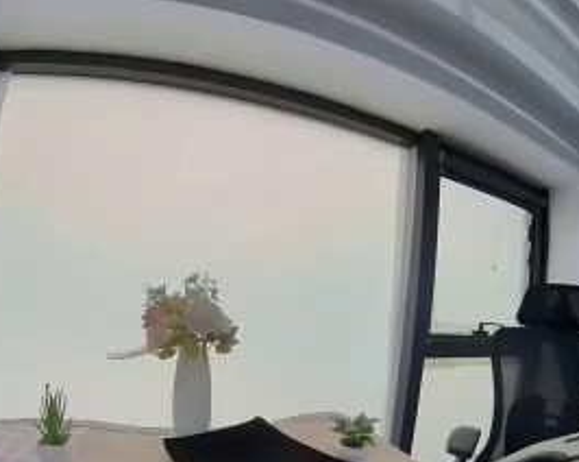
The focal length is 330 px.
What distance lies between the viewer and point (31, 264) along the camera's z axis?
36.16 inches

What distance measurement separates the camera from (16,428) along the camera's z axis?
489mm

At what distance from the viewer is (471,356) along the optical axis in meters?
1.31

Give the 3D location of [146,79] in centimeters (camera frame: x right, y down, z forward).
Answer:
(-48.7, -53.6, 110.3)

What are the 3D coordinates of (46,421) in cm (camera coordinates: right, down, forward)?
(-40.0, 28.1, 40.7)

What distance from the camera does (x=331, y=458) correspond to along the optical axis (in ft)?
1.65

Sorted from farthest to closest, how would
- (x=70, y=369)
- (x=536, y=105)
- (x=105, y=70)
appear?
1. (x=536, y=105)
2. (x=105, y=70)
3. (x=70, y=369)

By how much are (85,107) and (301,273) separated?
3.104 feet

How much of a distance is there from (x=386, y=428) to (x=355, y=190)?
0.98 m

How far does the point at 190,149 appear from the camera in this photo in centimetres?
113.2

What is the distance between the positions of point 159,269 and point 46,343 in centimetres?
44.2

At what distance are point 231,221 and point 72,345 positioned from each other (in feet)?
2.17

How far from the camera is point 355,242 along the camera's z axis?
126.9 centimetres

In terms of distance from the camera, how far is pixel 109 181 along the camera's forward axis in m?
1.04

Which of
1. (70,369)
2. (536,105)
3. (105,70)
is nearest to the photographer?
(70,369)

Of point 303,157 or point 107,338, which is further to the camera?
point 303,157

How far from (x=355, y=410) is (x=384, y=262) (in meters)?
0.61

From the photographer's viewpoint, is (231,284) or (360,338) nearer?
(231,284)

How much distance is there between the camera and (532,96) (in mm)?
1261

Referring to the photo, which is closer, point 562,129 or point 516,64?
point 516,64

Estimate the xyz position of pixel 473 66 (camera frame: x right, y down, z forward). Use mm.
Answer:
(698, -679, 1176)

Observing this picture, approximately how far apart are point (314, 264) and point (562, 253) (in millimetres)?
1416

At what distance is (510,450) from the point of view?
33.34 inches
